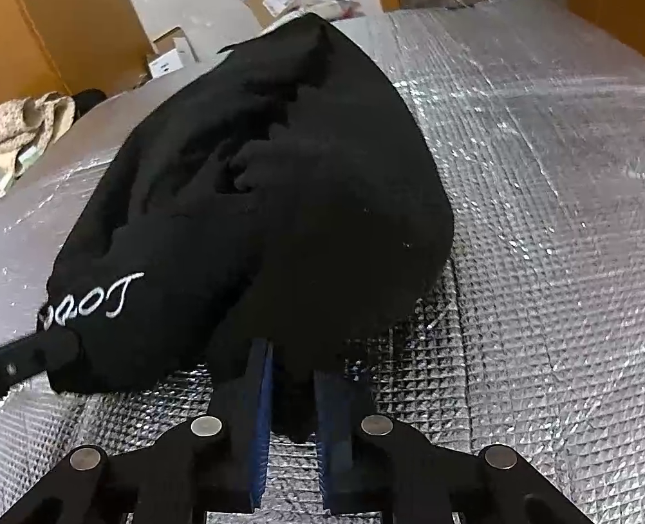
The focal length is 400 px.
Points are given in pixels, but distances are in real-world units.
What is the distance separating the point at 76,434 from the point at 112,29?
4.982 ft

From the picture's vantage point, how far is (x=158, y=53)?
1.38 m

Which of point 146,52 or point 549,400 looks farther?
point 146,52

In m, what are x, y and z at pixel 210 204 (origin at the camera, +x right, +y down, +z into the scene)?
(-0.056, -0.029, 0.192)

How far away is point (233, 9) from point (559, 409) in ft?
5.21

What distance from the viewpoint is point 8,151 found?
771 millimetres

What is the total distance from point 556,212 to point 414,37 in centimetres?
35.1

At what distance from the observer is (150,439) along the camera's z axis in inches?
6.70

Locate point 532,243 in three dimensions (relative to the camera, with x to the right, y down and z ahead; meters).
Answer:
(0.112, -0.009, 0.192)

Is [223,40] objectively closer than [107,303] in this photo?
No

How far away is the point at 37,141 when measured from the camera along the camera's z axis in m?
0.82

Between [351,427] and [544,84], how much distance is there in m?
0.35

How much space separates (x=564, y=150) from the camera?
0.23m

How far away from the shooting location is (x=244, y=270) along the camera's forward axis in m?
0.17

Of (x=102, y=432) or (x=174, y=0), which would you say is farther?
(x=174, y=0)

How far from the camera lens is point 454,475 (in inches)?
2.66

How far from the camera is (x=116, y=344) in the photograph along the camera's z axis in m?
0.16
